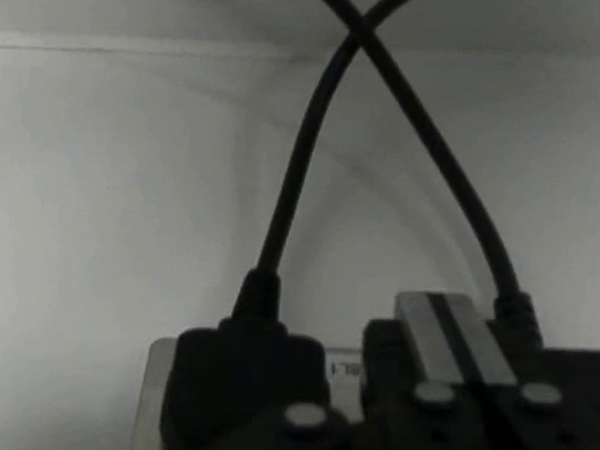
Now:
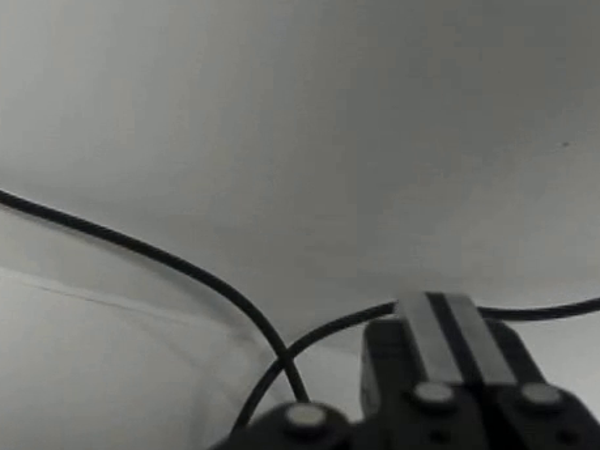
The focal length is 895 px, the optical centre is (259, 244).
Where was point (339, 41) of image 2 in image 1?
out of view
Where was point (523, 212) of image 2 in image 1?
out of view
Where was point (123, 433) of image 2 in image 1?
[131, 194]
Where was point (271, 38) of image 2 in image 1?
out of view
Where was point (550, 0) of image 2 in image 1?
out of view
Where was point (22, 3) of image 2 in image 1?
out of view
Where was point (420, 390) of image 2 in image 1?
on the gripper
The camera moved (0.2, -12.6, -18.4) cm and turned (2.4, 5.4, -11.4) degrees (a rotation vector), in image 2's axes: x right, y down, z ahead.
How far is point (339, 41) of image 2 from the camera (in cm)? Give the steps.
Match in image 1: out of view, so can't triangulate
Estimated depth ≈ 43.9 cm
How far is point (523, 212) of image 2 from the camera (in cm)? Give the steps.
Match in image 1: out of view, so can't triangulate
Estimated depth ≈ 49.0 cm
